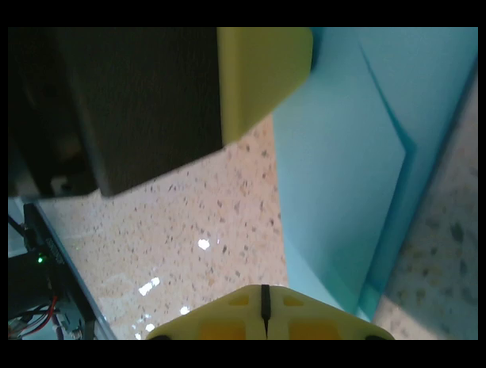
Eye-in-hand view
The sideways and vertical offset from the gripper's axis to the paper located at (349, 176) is 2.5cm to the right and 3.3cm up.
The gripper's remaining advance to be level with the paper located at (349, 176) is 2.0cm.
